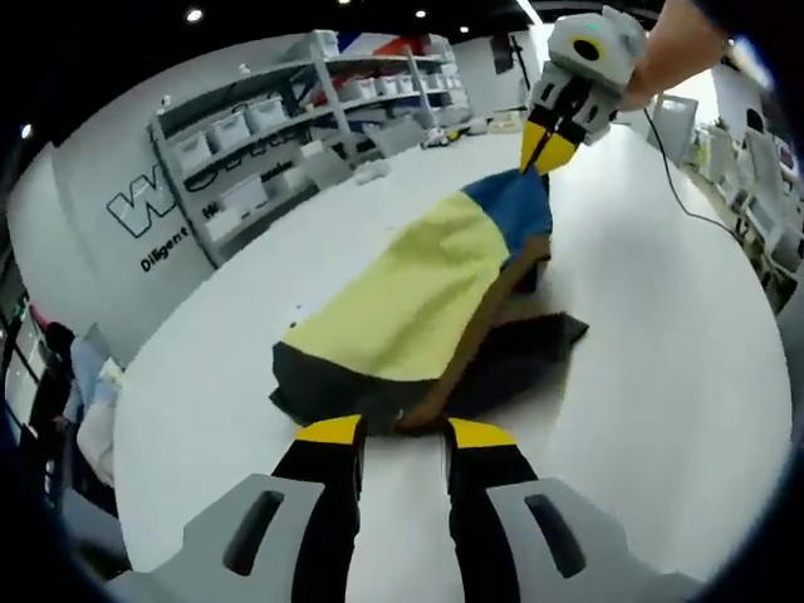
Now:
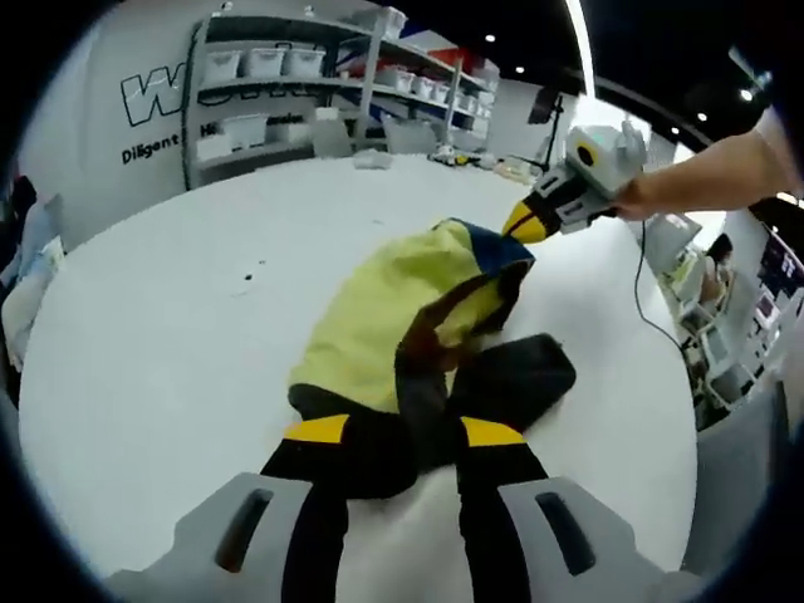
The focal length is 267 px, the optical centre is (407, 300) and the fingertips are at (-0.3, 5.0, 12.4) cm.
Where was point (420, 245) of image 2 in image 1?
[418, 226]
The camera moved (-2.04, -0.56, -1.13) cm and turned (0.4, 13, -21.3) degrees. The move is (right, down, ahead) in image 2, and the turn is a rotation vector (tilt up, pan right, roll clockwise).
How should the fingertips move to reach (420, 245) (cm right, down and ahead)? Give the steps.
Match in image 1: (418, 226)
Lens distortion: too large to triangulate
Depth by eye ≈ 25.4 cm
Right of the camera = (x - centre x) × depth / focal length = (420 - 407) × 25.4 / 267 = 1.2 cm
Down from the camera = (y - centre y) × depth / focal length = (245 - 300) × 25.4 / 267 = -5.2 cm
Offset = (right, down, depth) - fingertips = (1.2, -5.2, 25.4) - (-0.3, 5.0, 12.4) = (1.5, -10.2, 13.0) cm
Between the fingers? no
